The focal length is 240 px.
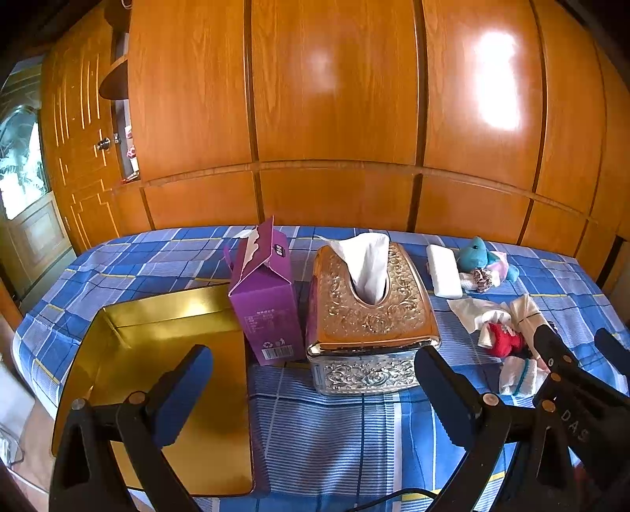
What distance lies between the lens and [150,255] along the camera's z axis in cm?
51.7

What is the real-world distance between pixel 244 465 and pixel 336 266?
23.5 centimetres

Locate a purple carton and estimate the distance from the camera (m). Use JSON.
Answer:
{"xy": [265, 299], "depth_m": 0.218}

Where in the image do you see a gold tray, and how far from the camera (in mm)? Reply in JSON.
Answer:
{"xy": [118, 338], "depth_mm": 304}

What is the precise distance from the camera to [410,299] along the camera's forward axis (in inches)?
8.39

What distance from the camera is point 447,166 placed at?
18.48 inches

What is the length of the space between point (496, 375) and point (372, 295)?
22.3 centimetres

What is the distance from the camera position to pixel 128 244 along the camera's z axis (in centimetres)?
58.2

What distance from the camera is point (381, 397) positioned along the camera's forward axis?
234mm

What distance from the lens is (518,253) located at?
0.486 m

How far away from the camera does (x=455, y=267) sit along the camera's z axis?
381 mm

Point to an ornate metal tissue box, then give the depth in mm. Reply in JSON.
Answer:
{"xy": [370, 315], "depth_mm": 204}

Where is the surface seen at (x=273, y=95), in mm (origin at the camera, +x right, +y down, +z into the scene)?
(-88, -393, 419)

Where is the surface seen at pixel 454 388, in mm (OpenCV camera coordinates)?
(51, 41, 69)

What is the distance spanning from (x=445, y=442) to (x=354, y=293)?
0.624ft

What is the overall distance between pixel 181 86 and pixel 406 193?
0.627 metres

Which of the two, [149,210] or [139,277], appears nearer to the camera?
[139,277]

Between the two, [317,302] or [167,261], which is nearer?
[317,302]

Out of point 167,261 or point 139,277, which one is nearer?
point 139,277

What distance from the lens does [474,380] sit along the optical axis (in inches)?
9.29
